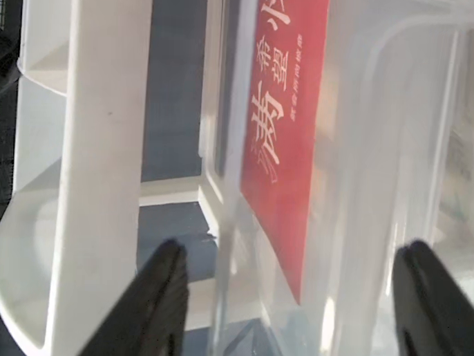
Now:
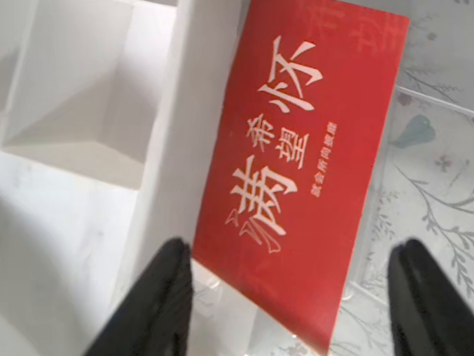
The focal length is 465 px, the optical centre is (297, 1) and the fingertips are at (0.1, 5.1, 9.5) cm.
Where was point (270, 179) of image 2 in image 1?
[270, 104]
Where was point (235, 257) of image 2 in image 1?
[255, 188]
